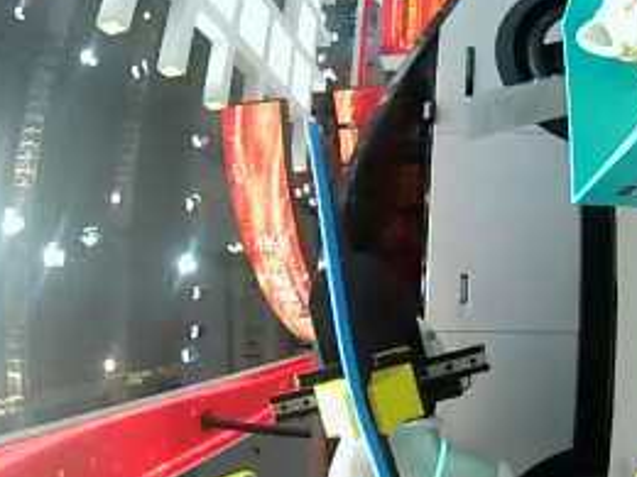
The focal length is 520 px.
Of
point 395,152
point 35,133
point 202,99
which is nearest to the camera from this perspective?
point 395,152

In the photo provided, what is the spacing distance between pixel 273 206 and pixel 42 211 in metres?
3.24

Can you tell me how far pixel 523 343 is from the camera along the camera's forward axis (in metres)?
2.39

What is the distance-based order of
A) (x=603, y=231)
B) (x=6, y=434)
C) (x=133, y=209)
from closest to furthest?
1. (x=603, y=231)
2. (x=6, y=434)
3. (x=133, y=209)

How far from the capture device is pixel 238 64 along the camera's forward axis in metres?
7.76

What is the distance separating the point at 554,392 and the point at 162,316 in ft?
18.10

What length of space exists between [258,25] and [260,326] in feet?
15.59

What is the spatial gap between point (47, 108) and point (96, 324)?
8.396 feet

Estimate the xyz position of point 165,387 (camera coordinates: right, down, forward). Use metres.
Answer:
(-2.164, 1.945, 6.704)

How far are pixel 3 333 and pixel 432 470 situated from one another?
223.21 inches

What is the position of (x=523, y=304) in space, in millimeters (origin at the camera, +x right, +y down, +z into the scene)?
(1012, 323, 2421)

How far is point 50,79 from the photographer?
17.071 ft

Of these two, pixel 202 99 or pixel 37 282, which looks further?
pixel 202 99

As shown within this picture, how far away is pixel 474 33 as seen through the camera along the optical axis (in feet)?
8.78

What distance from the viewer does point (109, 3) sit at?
5.67 m

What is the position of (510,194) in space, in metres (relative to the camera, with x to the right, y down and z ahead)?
(0.968, -0.239, 2.512)

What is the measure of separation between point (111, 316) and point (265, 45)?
4666 millimetres

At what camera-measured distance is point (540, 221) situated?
8.034 ft

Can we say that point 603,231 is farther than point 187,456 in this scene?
No

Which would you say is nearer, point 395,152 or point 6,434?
point 395,152

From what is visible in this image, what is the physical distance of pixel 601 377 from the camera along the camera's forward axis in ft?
7.38

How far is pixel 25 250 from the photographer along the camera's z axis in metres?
5.06

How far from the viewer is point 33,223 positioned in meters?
5.14
